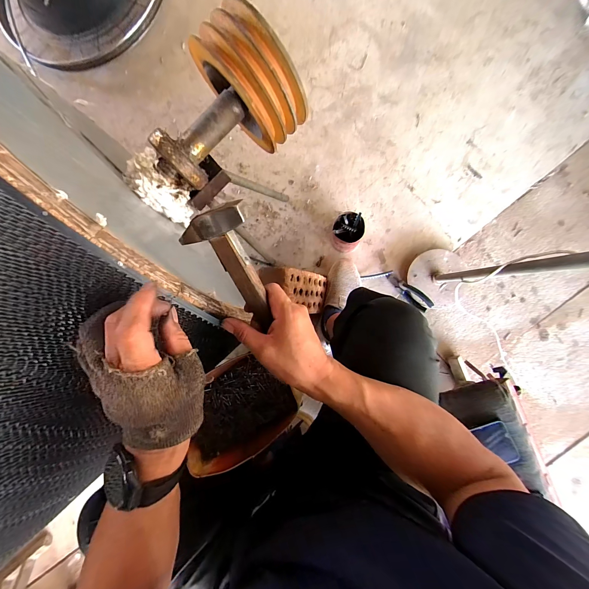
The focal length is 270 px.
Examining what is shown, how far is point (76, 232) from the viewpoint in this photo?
0.226 meters

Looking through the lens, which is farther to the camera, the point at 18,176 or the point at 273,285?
the point at 273,285

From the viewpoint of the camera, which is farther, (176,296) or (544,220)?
(544,220)

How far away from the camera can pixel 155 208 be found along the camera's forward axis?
0.463 meters

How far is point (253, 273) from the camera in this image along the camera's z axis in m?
0.301

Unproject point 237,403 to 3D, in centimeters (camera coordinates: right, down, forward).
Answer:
(-9.4, 18.1, 45.2)

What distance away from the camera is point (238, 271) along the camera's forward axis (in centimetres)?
29.6

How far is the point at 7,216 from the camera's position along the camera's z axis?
209mm

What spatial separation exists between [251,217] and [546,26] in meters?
1.005

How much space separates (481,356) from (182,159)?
870mm

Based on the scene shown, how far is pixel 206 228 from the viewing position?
267 millimetres

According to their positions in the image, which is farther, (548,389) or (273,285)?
(548,389)

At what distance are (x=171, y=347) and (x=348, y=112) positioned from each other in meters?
0.893

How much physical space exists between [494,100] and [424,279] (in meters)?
0.564

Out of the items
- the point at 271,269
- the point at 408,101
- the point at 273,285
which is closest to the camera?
the point at 273,285

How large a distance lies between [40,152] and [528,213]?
1.036 m

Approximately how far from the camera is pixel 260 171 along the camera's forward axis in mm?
878

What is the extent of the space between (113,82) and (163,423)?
4.059ft

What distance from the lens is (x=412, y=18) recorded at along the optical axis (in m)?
0.829

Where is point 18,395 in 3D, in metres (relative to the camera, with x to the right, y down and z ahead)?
(-0.272, 0.099, 0.267)

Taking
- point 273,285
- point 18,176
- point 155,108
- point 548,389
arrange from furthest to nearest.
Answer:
1. point 155,108
2. point 548,389
3. point 273,285
4. point 18,176

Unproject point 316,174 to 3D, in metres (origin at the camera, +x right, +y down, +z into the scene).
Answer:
(0.069, -0.372, 0.844)

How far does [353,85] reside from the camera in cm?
83.8
